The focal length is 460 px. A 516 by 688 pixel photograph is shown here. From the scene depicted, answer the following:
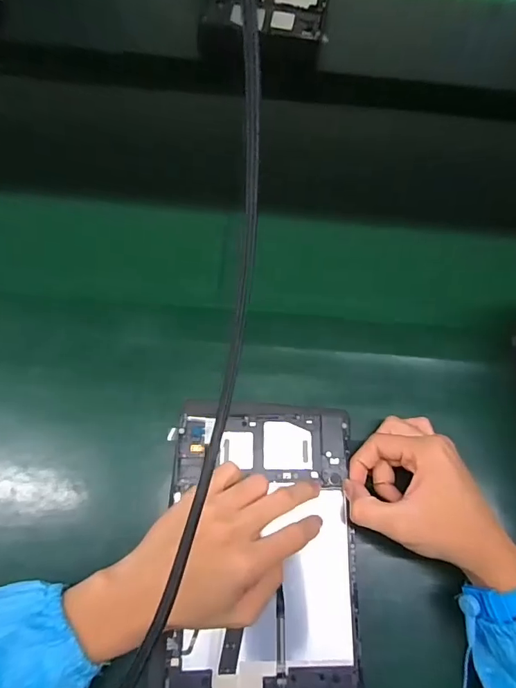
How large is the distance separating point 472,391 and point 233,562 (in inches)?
11.45

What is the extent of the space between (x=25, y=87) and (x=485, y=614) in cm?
105.4

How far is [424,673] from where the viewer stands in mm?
370

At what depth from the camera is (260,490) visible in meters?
0.345

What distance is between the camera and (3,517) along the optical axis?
407 mm

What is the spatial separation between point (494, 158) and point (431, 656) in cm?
60.6

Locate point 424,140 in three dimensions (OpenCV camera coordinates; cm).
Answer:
(23.7, -28.8, 66.3)

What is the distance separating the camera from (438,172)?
671 millimetres

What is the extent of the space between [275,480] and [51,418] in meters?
0.223

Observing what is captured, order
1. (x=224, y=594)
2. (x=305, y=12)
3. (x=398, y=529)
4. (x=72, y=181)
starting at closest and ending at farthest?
(x=224, y=594), (x=398, y=529), (x=305, y=12), (x=72, y=181)

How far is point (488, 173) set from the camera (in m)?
0.641

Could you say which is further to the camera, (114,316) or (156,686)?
(114,316)

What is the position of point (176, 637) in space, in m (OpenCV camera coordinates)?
(-0.063, 0.228, 0.348)

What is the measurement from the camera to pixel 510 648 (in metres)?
0.315

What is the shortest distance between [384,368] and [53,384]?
328 millimetres

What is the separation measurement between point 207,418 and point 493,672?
0.304 meters

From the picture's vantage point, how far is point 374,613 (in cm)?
38.1

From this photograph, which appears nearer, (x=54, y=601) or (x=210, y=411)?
(x=54, y=601)

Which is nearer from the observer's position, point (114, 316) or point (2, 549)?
point (2, 549)

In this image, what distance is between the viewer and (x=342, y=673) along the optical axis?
13.27 inches

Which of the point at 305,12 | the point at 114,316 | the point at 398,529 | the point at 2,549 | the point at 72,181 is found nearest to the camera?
the point at 398,529

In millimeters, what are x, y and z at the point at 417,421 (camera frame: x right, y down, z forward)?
(148, 72, 417)

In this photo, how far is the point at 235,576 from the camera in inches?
12.33
